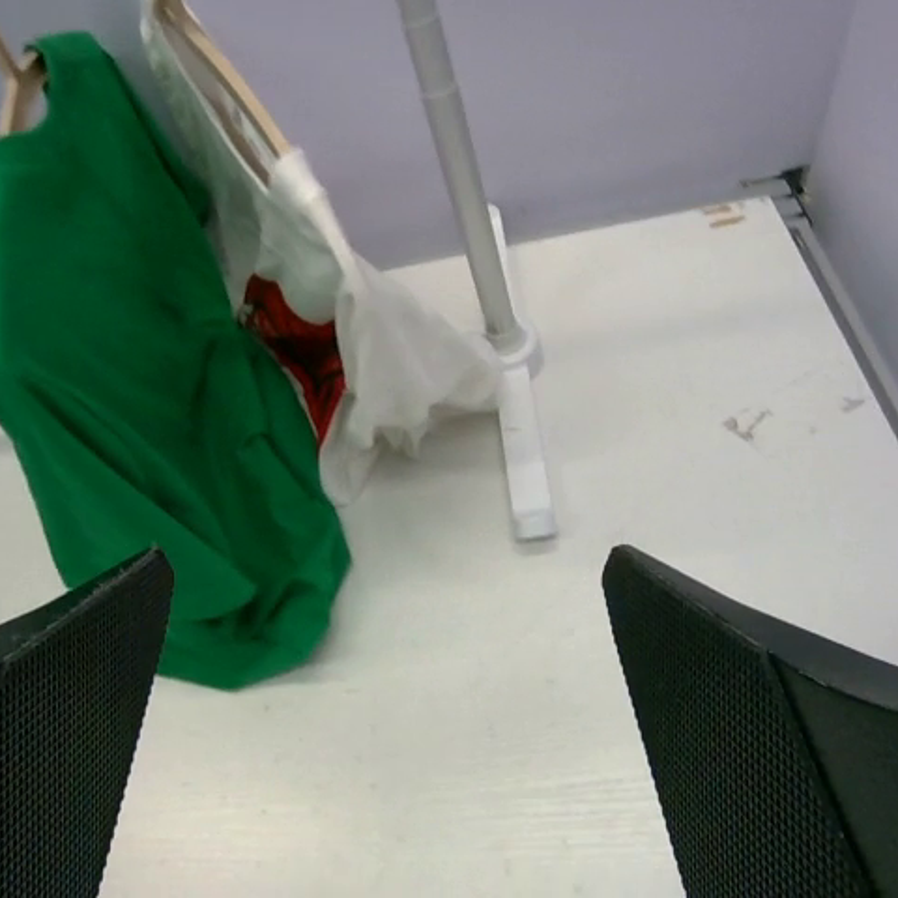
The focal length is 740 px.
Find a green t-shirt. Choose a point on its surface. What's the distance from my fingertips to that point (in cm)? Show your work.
Where the fingertips would meet: pixel (387, 549), depth ≈ 14.9 cm
Green t-shirt: pixel (158, 425), depth ≈ 49.9 cm
Ahead = object depth - fingertip depth = 49.9 - 14.9 = 35.0 cm
Right of the fingertips ≈ -15.9 cm
Down from the fingertips ≈ -4.1 cm
Distance = sqrt(ahead^2 + right^2 + down^2) = sqrt(35.0^2 + (-15.9)^2 + (-4.1)^2) = 38.7 cm
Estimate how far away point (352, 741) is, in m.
0.488
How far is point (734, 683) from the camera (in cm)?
9.6
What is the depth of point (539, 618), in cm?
50.7
